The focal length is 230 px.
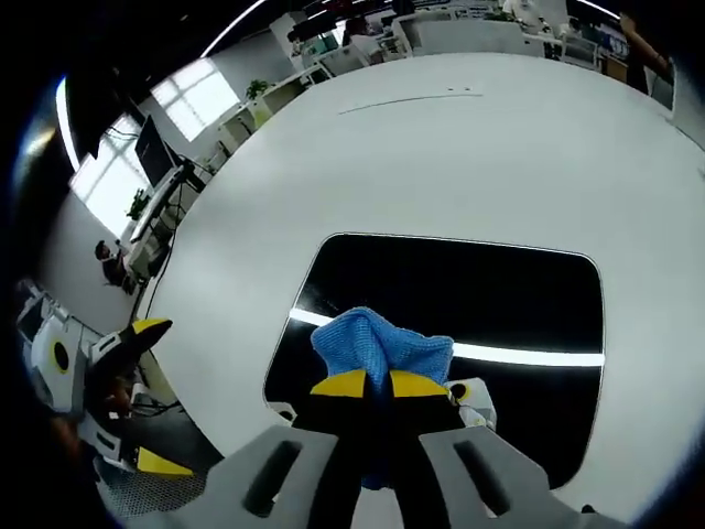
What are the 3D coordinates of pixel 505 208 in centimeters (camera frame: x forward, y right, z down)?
(16.7, 11.9, -5.1)

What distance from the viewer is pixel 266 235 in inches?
10.46

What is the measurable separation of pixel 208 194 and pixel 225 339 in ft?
1.612

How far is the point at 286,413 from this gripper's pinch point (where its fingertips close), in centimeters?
8.7

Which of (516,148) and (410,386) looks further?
(516,148)

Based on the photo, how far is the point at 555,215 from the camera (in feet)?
0.474

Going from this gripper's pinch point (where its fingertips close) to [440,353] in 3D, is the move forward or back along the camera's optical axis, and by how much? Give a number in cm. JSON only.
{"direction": "back", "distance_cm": 2.0}

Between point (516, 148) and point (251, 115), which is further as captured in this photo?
point (251, 115)

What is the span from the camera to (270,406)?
0.146 m

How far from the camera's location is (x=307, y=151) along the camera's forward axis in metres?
0.357

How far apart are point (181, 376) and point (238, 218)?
0.254 meters

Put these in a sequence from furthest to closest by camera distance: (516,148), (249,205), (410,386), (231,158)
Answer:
1. (231,158)
2. (249,205)
3. (516,148)
4. (410,386)

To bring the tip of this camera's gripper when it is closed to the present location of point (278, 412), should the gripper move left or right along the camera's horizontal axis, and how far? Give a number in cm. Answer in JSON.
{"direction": "left", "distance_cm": 7.7}

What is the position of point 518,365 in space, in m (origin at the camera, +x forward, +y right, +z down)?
(0.105, 0.089, 0.057)

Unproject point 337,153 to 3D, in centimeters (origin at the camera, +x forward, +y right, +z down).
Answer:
(31.2, -4.1, -17.0)

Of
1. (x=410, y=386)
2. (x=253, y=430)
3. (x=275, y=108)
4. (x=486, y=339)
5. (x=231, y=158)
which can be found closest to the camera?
(x=410, y=386)

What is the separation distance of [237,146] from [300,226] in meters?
4.436

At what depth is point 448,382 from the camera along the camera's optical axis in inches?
4.40

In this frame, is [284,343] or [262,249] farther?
[262,249]

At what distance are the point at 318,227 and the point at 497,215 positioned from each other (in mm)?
171

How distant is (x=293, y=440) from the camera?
2.10 inches

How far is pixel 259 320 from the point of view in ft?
0.653

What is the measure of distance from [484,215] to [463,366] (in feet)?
0.399

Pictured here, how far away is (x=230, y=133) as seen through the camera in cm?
316.6

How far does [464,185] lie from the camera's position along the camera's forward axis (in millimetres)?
195

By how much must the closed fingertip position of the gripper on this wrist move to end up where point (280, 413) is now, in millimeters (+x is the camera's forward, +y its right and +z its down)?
(12, -75, 54)

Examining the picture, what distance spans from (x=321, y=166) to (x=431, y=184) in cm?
17.2
